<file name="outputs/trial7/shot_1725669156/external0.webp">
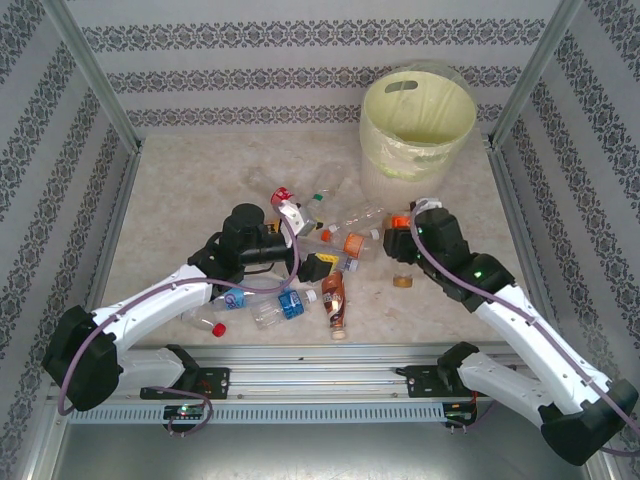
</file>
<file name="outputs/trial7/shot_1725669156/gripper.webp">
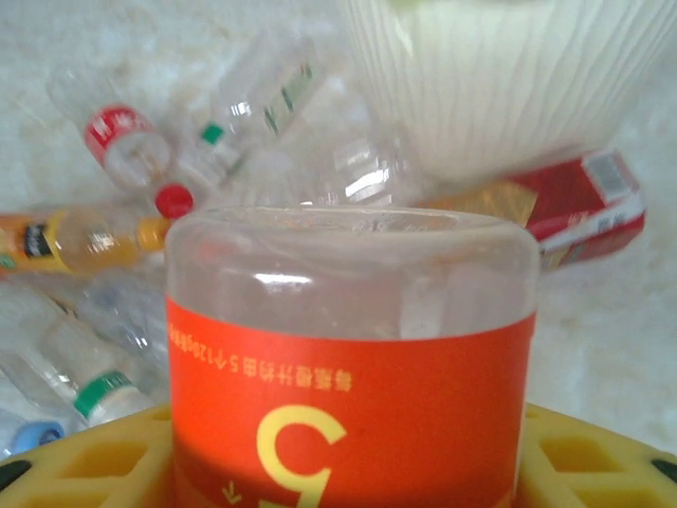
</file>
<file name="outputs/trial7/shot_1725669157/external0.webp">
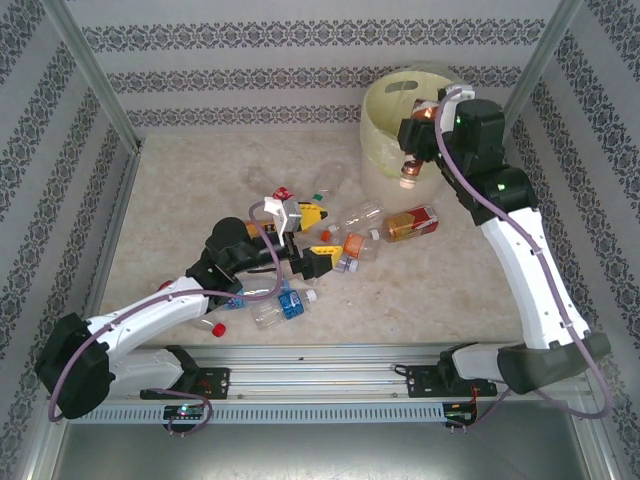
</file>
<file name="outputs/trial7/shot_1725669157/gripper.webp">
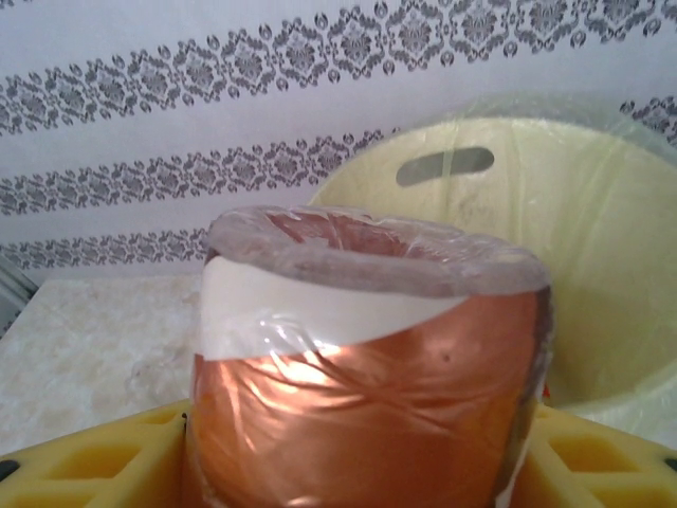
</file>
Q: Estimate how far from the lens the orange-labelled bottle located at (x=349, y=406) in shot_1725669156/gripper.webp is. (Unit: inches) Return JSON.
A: {"result_in": 1.9}
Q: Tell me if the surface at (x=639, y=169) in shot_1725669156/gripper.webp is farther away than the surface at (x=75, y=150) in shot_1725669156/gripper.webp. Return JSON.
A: {"result": false}
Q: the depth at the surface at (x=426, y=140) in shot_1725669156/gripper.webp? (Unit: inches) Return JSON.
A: {"result_in": 12.0}
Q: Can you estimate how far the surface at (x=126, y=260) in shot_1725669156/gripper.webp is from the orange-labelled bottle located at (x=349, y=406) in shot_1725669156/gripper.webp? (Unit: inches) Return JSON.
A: {"result_in": 14.3}
